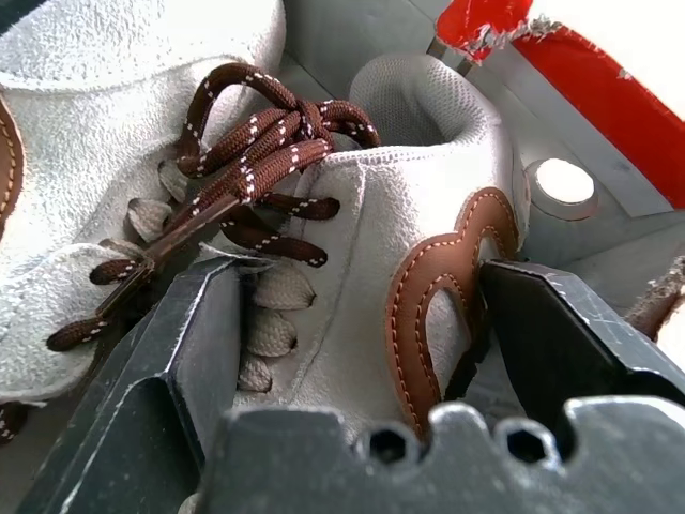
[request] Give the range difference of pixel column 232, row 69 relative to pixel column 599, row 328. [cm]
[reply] 2.6 cm
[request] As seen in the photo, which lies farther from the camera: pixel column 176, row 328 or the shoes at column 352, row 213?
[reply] The shoes at column 352, row 213
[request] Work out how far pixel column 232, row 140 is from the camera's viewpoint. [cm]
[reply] 9.2 cm
